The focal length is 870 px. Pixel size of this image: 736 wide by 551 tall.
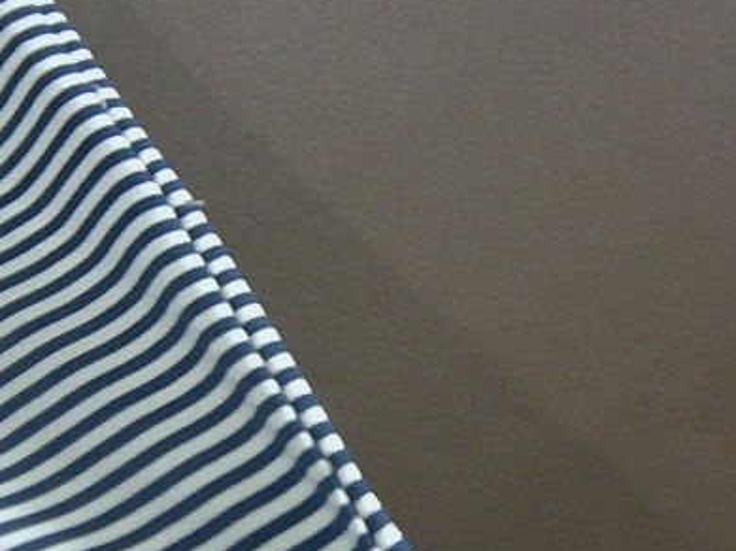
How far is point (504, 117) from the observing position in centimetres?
20.7

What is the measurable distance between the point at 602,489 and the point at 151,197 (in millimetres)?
117

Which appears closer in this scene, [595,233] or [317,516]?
[317,516]

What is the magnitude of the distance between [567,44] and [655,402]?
8.8cm

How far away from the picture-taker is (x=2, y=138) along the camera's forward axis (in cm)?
20.3

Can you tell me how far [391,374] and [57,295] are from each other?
7.5 cm

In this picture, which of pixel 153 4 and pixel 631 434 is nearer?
pixel 631 434

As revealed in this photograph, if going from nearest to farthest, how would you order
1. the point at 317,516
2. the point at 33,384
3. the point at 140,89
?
the point at 317,516, the point at 33,384, the point at 140,89

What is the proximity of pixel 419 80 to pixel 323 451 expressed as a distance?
9.3 centimetres

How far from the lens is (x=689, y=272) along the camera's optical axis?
0.196 metres

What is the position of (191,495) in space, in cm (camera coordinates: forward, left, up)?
(17.8, 3.5, -4.4)

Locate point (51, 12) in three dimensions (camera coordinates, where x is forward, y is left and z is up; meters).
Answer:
(0.205, 0.072, 0.061)

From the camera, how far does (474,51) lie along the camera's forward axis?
211 millimetres

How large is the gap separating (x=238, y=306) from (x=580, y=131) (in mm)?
90

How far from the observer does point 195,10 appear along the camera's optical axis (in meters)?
0.220

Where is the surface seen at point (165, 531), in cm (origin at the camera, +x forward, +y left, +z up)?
(17.7, 4.0, -5.1)

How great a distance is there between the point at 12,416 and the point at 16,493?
16 mm

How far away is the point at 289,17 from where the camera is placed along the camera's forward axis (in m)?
0.217

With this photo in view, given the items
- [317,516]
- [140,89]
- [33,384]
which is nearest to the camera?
[317,516]

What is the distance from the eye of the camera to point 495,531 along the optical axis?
19.0cm

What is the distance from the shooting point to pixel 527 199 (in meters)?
0.203

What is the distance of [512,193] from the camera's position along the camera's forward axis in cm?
20.3

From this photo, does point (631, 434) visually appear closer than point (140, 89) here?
Yes
